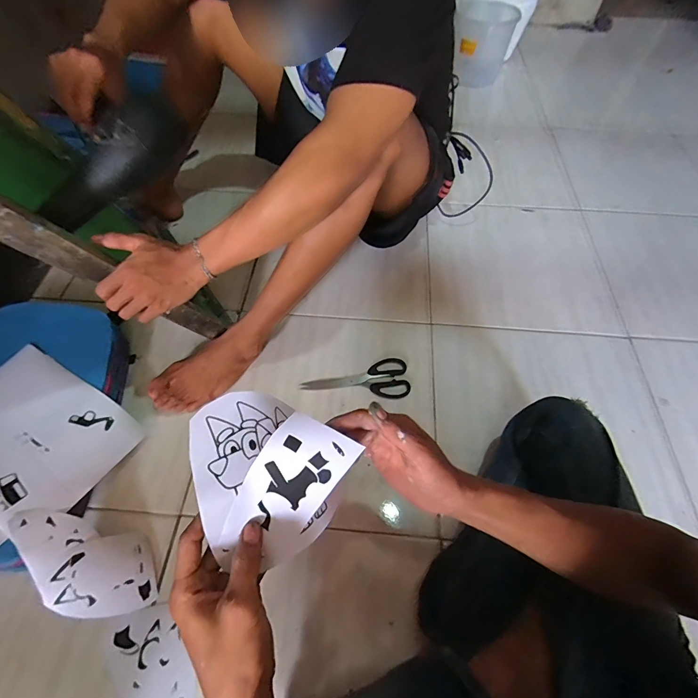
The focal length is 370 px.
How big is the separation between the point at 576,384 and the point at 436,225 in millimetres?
469

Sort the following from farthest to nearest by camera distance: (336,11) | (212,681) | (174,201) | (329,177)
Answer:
(174,201), (336,11), (329,177), (212,681)

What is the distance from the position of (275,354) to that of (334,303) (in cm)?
16.2

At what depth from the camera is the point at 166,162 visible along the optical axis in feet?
2.742

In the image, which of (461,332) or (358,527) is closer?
(358,527)

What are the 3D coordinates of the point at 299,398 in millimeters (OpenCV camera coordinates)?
(-87, 88, 662)

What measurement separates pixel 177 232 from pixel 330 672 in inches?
37.60

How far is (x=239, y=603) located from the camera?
0.277 meters

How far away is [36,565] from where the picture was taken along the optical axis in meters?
0.498

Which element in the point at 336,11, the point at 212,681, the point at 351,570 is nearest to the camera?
the point at 212,681

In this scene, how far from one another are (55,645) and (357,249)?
768 millimetres

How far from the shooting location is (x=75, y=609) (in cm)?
49.9

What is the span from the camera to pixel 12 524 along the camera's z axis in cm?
50.8

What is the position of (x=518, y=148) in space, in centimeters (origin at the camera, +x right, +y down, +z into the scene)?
(47.2, -56.0, 104.1)

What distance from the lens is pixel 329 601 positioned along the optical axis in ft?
1.696

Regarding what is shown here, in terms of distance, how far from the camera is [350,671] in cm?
48.1

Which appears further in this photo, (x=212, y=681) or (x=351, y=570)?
(x=351, y=570)

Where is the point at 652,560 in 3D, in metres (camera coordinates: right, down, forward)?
(0.291, 0.202, 0.358)

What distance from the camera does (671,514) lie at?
22.75 inches

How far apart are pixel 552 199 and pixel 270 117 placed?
30.90 inches

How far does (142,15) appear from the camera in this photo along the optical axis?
0.613 metres

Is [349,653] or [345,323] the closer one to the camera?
[349,653]

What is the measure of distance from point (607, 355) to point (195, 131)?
978 millimetres
